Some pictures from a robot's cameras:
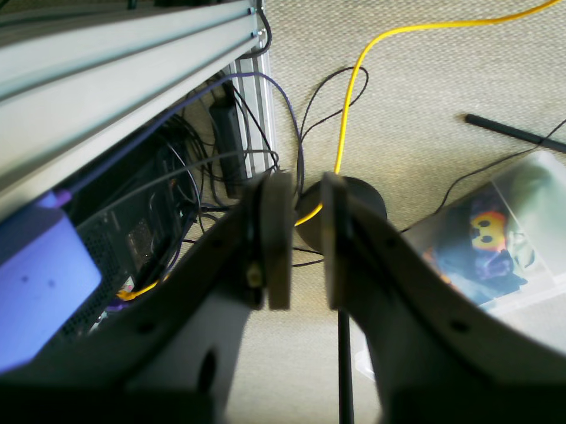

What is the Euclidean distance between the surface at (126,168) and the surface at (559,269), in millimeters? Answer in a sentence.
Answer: I'd say 692 mm.
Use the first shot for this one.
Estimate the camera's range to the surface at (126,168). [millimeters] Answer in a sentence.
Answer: That's 547 mm.
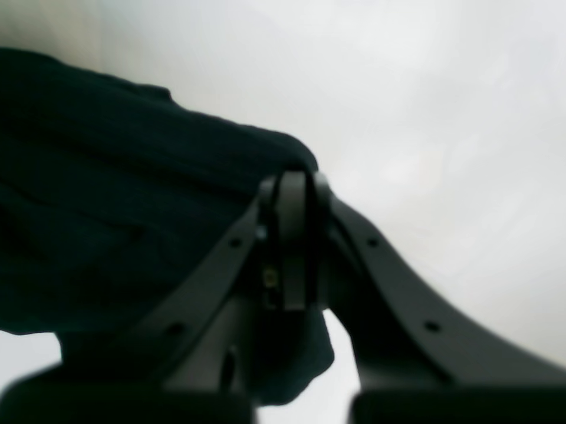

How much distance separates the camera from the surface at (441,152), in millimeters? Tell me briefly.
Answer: Estimated at 555 mm.
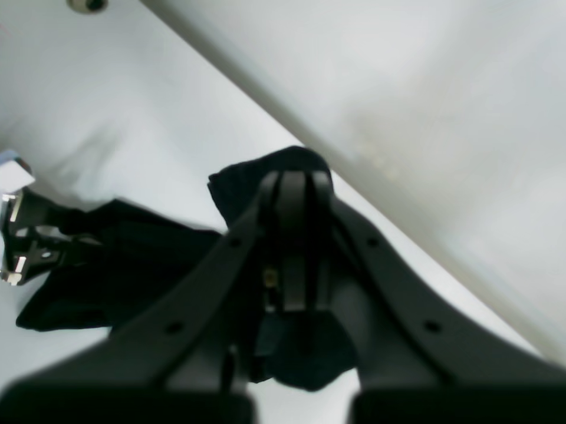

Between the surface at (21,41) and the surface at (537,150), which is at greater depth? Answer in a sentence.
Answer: I think the surface at (21,41).
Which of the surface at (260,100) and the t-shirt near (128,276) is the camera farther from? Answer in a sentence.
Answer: That's the surface at (260,100).
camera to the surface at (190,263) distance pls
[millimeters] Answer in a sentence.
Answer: Its depth is about 510 mm.
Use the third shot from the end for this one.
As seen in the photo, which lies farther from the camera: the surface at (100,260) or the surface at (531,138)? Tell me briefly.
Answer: The surface at (531,138).
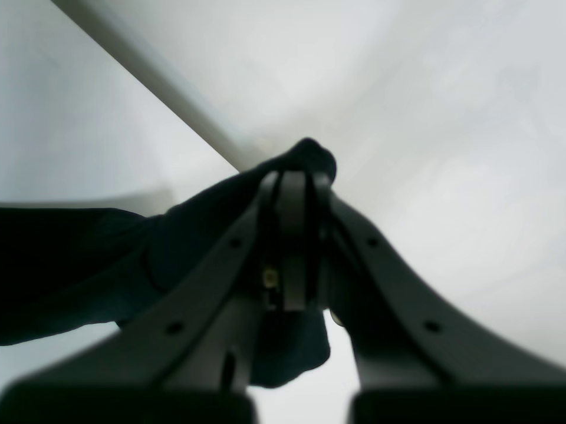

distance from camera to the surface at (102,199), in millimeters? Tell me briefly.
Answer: About 531 mm.
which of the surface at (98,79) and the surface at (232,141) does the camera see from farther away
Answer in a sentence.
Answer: The farther one is the surface at (232,141).
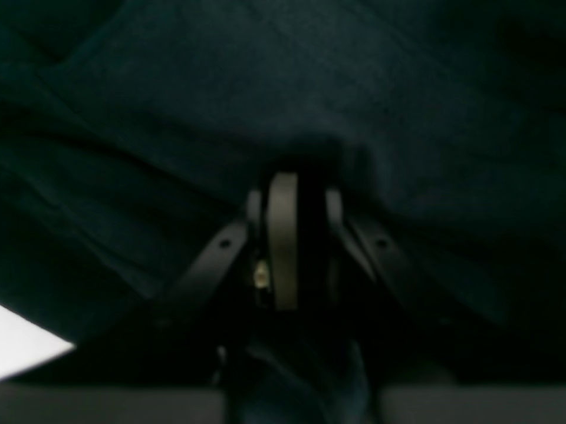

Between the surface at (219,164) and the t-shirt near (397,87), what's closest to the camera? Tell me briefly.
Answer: the t-shirt near (397,87)
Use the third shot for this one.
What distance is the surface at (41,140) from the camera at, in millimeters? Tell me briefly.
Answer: Roughly 552 mm.
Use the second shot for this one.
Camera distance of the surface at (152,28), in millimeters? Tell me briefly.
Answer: Roughly 598 mm from the viewpoint.
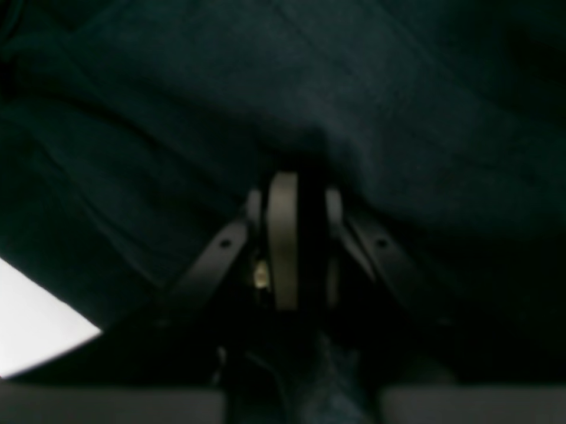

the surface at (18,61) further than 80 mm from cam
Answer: Yes.
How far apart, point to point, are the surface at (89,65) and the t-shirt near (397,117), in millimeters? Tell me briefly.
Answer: approx 113 mm
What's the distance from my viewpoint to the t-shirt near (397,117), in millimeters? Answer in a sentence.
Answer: It's 94 mm away.
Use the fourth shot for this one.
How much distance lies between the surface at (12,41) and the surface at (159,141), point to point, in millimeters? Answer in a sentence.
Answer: It's about 255 mm.
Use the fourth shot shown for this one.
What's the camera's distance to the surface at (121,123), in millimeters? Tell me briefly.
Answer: Estimated at 565 mm.
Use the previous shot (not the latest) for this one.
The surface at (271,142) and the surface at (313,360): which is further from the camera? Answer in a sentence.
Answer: That's the surface at (271,142).
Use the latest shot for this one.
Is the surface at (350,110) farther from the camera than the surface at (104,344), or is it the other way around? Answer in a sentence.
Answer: My answer is the surface at (350,110).
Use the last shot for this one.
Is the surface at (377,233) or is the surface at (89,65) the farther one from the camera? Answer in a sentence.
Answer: It's the surface at (89,65).
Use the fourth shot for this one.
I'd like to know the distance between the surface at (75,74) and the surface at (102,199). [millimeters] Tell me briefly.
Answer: Roughly 215 mm.
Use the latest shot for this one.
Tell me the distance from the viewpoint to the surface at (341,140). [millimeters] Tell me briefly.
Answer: About 99 mm from the camera.
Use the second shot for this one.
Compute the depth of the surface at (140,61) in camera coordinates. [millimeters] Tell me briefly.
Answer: Roughly 656 mm.
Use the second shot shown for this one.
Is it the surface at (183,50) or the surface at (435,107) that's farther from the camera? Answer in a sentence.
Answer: I'd go with the surface at (183,50).
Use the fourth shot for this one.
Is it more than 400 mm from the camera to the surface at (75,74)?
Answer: Yes.
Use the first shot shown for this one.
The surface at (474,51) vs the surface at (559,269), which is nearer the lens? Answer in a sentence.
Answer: The surface at (559,269) is in front.
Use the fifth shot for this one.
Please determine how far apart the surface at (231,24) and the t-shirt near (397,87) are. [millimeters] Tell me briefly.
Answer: Around 62 mm, point to point.
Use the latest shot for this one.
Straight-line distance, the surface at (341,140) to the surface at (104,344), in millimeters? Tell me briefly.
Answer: Around 78 mm, point to point.
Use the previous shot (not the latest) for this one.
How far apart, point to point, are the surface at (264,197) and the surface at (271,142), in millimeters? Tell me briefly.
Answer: Estimated: 32 mm.
